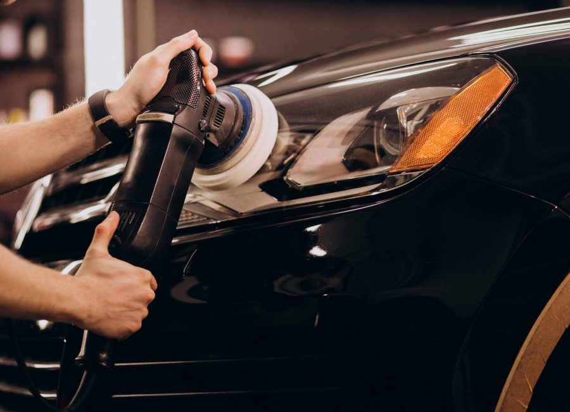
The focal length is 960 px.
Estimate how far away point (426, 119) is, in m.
1.37
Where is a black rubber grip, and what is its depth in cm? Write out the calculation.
Pixel: (183, 80)
Opposite edges: (177, 102), (192, 49)
Apparent span = sqrt((192 - 177)**2 + (102 - 49)**2) = 55 px
Actual span ~ 8.3 cm
Distance from the camera = focal length * actual span / apparent span = 960 * 8.3 / 55 = 144.9 cm
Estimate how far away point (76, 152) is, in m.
1.61
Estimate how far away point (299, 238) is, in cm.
135.9
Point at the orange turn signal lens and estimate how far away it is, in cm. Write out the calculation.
Pixel: (454, 121)
Opposite edges: (389, 172), (505, 70)
Apparent span = sqrt((505 - 389)**2 + (172 - 70)**2) = 154 px
Actual span ~ 21.7 cm
Distance from the camera = focal length * actual span / apparent span = 960 * 21.7 / 154 = 135.3 cm
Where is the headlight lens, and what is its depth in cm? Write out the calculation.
Pixel: (362, 135)
Opposite edges: (187, 212), (509, 72)
Apparent span = sqrt((509 - 187)**2 + (212 - 72)**2) = 351 px
Actual span ~ 52.1 cm
Distance from the camera = focal length * actual span / apparent span = 960 * 52.1 / 351 = 142.5 cm
